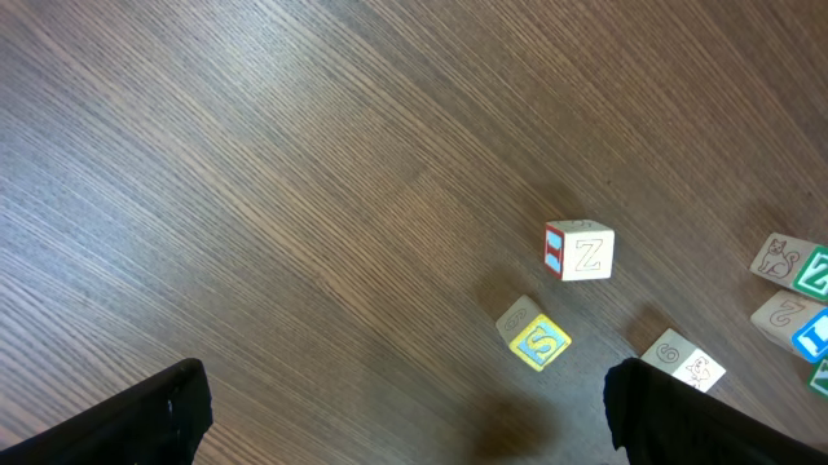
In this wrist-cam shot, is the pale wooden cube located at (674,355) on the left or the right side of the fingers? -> Right
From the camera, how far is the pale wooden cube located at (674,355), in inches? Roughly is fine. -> 11in
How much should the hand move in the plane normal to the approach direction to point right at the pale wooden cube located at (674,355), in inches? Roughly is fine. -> Right by 7in; down by 5in
